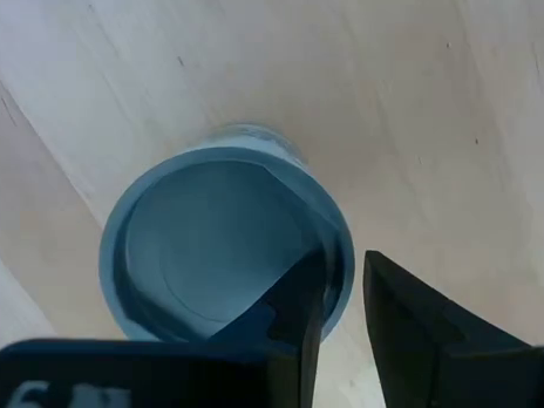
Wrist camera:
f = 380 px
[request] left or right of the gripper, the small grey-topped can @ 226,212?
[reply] left
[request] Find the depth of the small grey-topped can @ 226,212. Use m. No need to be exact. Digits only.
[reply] 0.11
